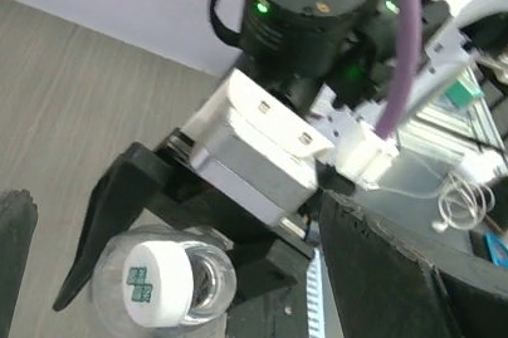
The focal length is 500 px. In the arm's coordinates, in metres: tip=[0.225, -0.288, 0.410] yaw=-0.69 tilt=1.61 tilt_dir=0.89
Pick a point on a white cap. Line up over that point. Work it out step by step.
White cap: at (157, 272)
Going straight down, the gripper lands at: (129, 280)
Offset right in the picture ≈ 0.007 m
Offset up in the picture ≈ -0.003 m
Picture right, in the arm's axes = (cos(yaw), sin(yaw)) = (cos(-0.69), sin(-0.69)) = (0.771, -0.637)
Picture up, in the arm's axes = (-sin(yaw), cos(yaw)) = (0.637, 0.771)
Move = offset right × picture right + offset up × picture up = 0.007 × (0.771, -0.637) + (-0.003) × (0.637, 0.771) = (0.003, -0.007) m
Goal = tip + move = (0.225, -0.288) + (0.003, -0.007) = (0.228, -0.295) m
Distance to move = √(0.003² + (-0.007)²) = 0.008 m
Lined up already (within 0.02 m)? 0.008 < 0.02, so yes
